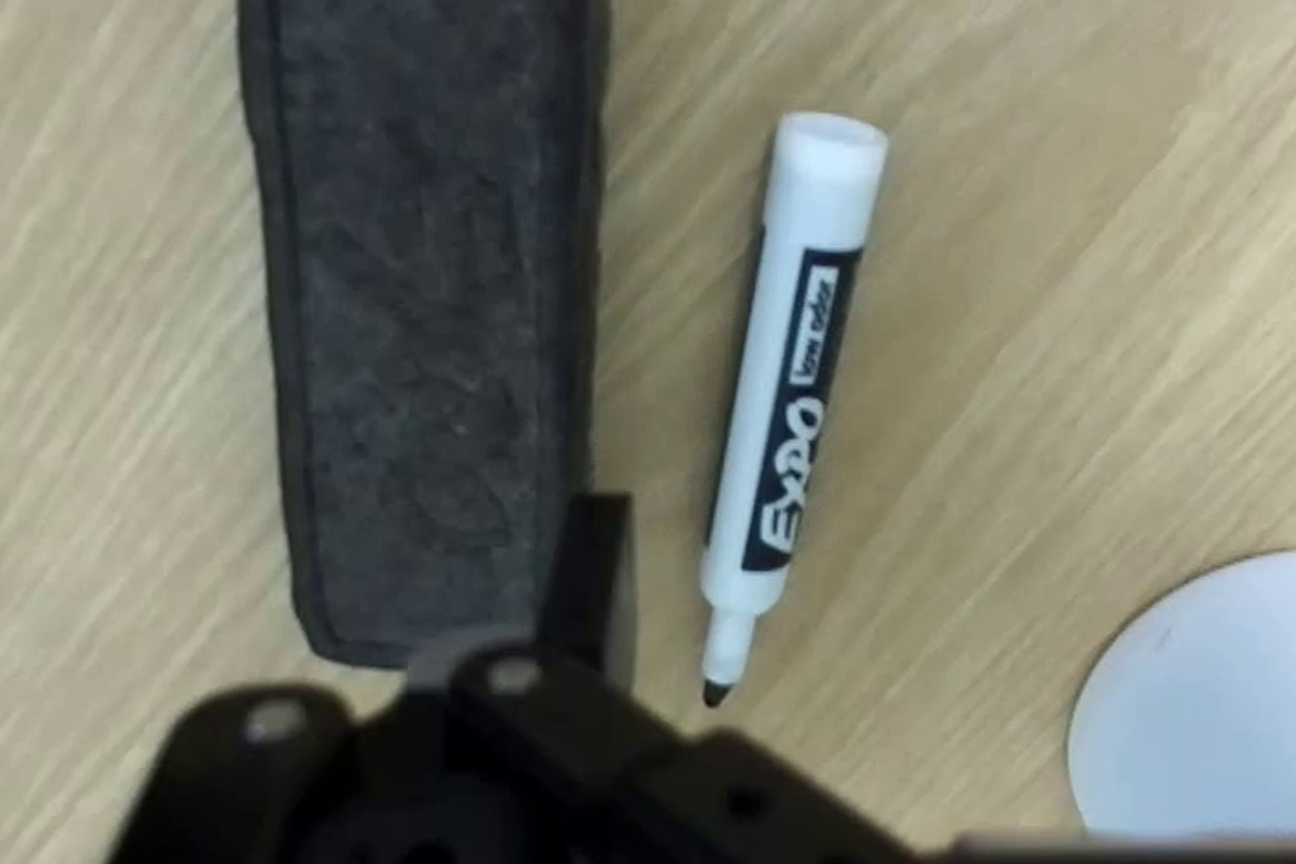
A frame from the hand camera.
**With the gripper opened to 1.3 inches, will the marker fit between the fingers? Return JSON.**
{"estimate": true}

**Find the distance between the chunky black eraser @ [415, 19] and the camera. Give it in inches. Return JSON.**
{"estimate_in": 7.2}

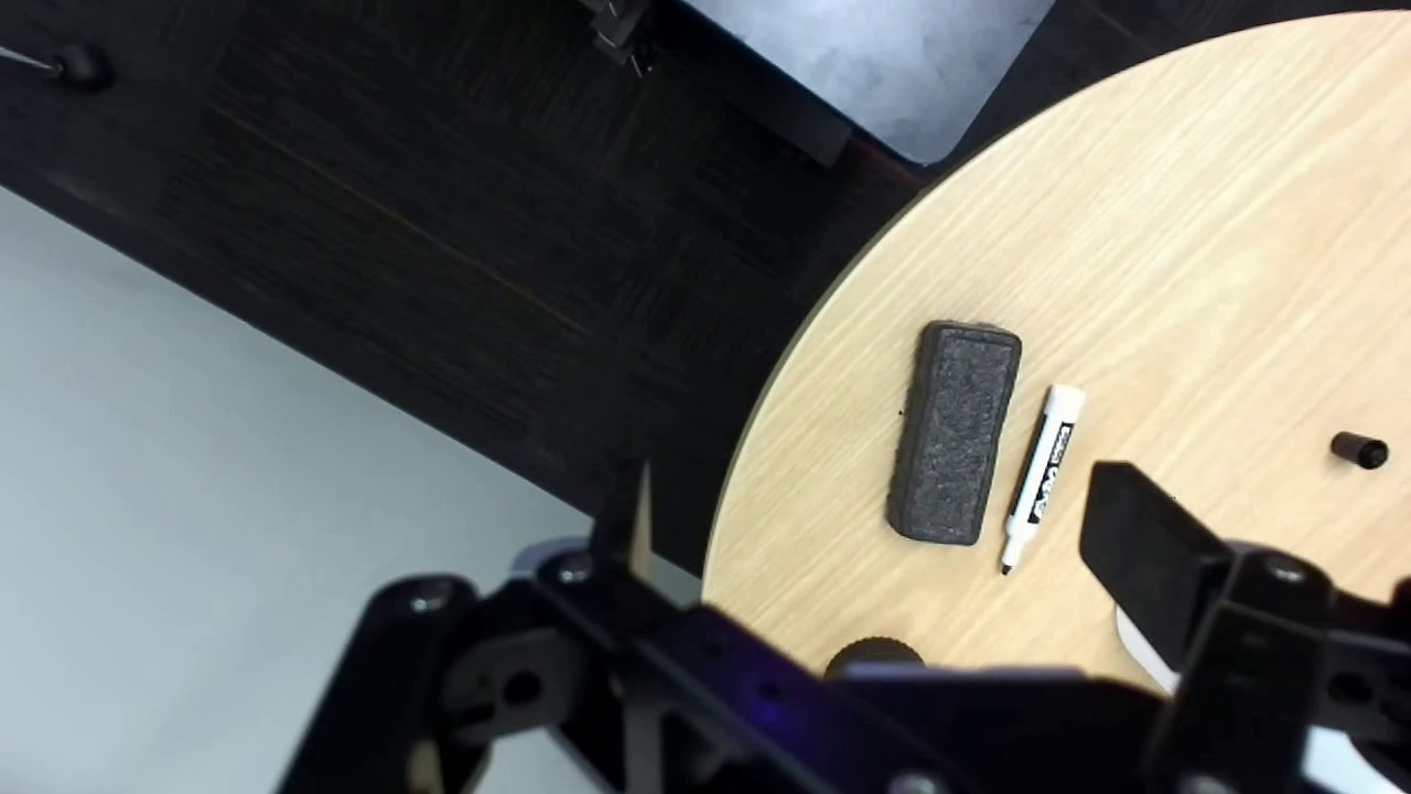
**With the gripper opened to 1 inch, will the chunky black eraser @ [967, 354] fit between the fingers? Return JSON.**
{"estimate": false}

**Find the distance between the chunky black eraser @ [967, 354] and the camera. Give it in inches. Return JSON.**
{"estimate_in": 17.3}

